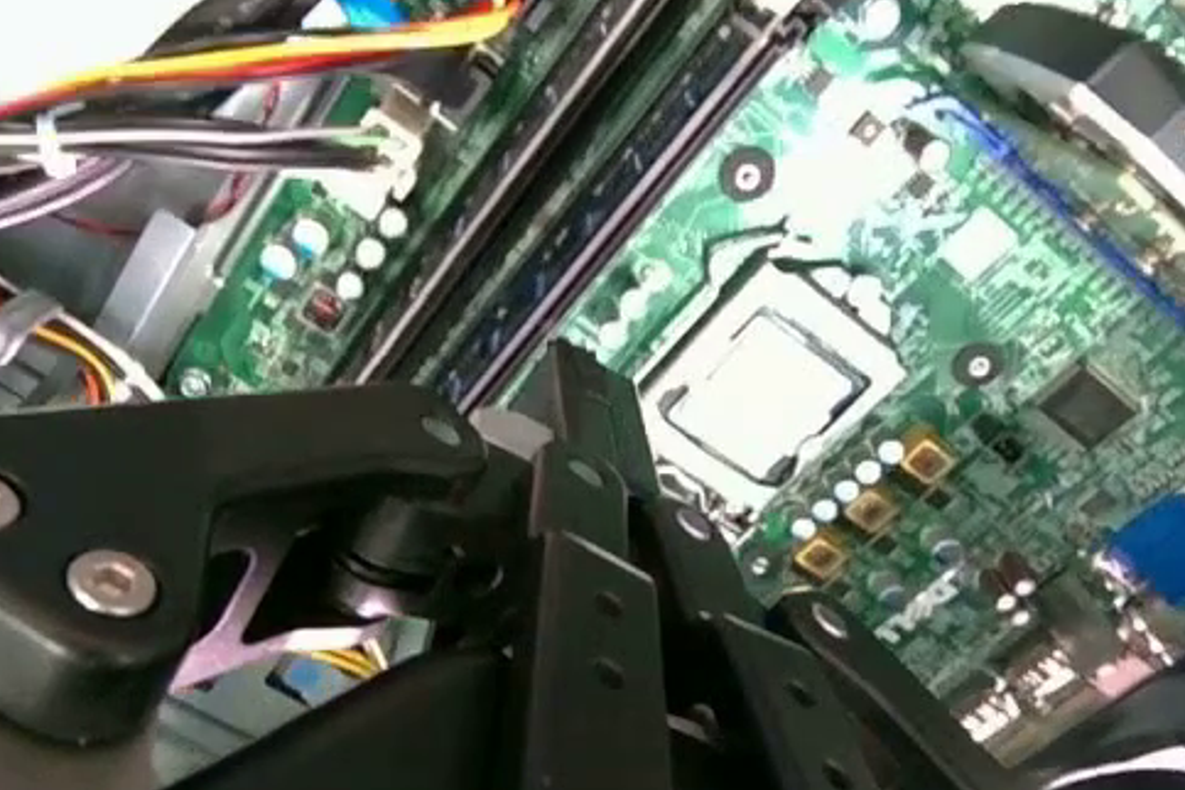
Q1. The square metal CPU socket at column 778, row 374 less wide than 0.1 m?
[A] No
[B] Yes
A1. [B]

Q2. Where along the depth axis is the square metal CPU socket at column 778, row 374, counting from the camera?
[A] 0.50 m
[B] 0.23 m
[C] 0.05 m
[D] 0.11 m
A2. [B]

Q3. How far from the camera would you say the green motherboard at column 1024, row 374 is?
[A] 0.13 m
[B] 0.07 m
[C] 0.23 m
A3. [C]

